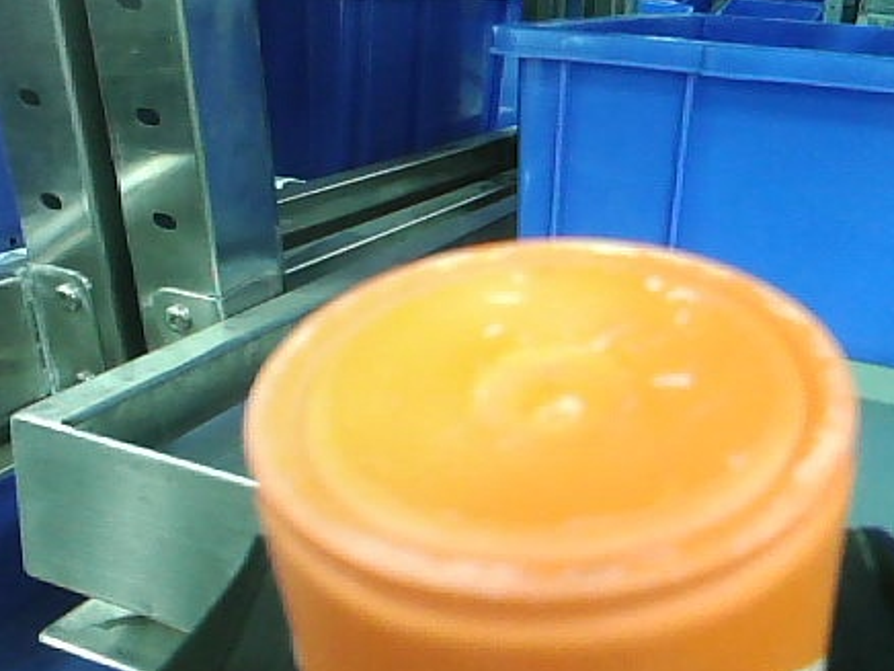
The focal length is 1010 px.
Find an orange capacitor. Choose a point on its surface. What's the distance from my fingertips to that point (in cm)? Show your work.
Where the fingertips would meet: pixel (555, 575), depth ~ 12.0 cm
Orange capacitor: pixel (552, 464), depth ~ 7.2 cm
Ahead = object depth - fingertip depth = 7.2 - 12.0 = -4.8 cm
Right of the fingertips ~ 0.0 cm
Down from the fingertips ~ -2.0 cm
Distance = sqrt(ahead**2 + right**2 + down**2) = sqrt((-4.8)**2 + 0.0**2 + (-2.0)**2) = 5.2 cm
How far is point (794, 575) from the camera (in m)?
0.07
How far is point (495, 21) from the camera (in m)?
1.01
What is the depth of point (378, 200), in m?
0.84
